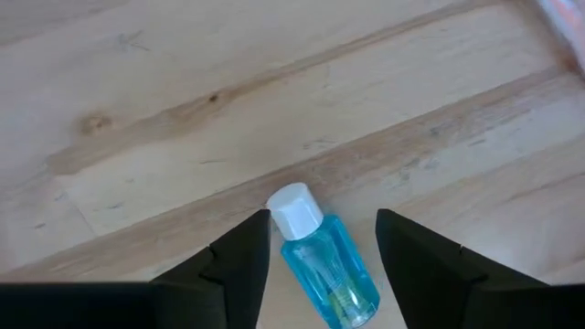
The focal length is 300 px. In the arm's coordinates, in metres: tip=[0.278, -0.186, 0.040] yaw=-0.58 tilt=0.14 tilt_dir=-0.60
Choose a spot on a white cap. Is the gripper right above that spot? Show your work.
White cap: pixel (295, 212)
Where the gripper would land: (301, 170)
Gap right in the picture ≈ -0.007 m
Gap up in the picture ≈ -0.012 m
Picture right, in the arm's axes = (cos(yaw), sin(yaw)) = (cos(-0.58), sin(-0.58)) = (0.836, -0.548)
Picture up, in the arm's axes = (-sin(yaw), cos(yaw)) = (0.548, 0.836)
Move = gap right × picture right + gap up × picture up = -0.007 × (0.836, -0.548) + (-0.012) × (0.548, 0.836) = (-0.012, -0.006) m
New position = tip + move = (0.278, -0.186) + (-0.012, -0.006) = (0.266, -0.192) m
Distance to move = √((-0.012)² + (-0.006)²) = 0.013 m
Lined up (within 0.02 m)? 0.013 < 0.02, so yes
